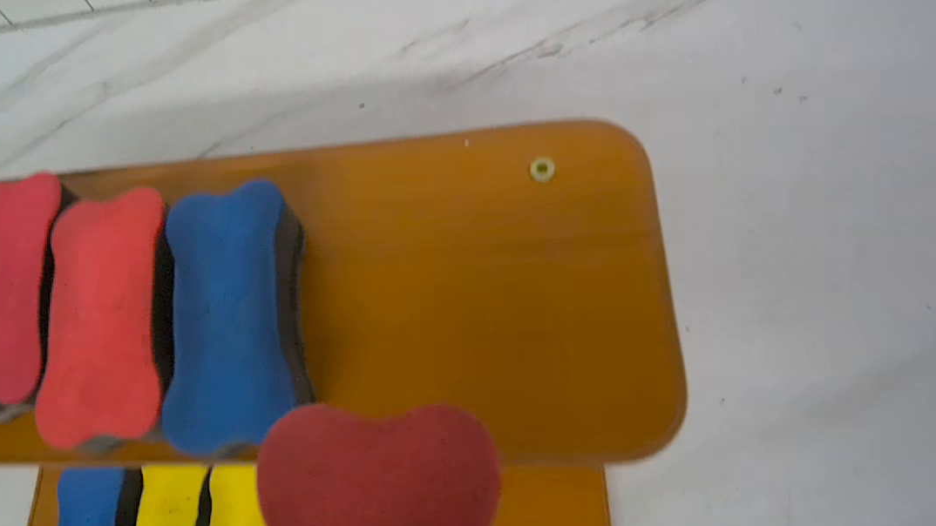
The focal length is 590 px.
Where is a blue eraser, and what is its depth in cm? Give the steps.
Position in the image: (234, 236)
Edge pixels: (226, 195), (239, 446)
Size in the image = √((239 - 226)² + (446 - 195)²) = 251 px
Actual size ≈ 6.8 cm
Depth = focal length × actual size / size in the image = 590 × 6.8 / 251 = 16.0 cm
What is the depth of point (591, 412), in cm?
15.3
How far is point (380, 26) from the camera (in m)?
0.41
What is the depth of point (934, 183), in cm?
30.3
